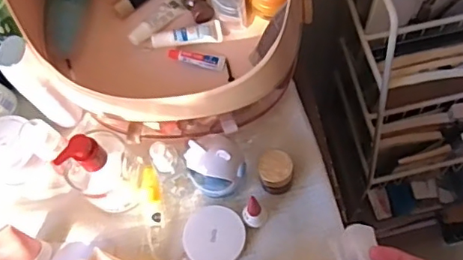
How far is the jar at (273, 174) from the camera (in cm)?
65.7
